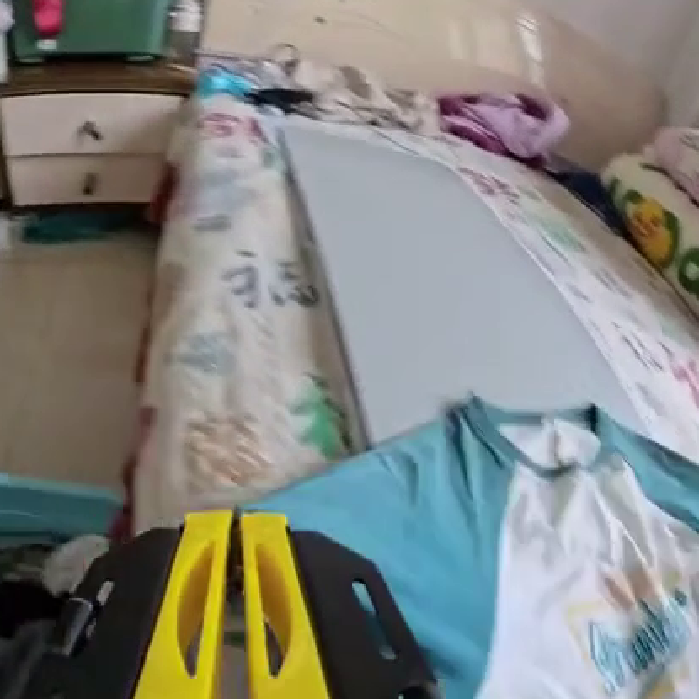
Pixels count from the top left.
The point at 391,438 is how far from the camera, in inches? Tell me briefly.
The distance from the camera to the point at 391,438 is 16.3 in.
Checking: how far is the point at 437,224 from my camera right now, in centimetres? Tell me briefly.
Along the camera's viewing axis, the point at 437,224 is 86.4 cm out.
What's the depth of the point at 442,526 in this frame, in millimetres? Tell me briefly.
The point at 442,526 sits 359 mm from the camera.
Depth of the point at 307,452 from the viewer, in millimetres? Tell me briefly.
The range from the camera to the point at 307,452 is 398 mm.
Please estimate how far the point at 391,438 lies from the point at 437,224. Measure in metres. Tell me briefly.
As the crow flies, the point at 391,438 to the point at 437,224 is 0.556 m.
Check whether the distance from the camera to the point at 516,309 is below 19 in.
no
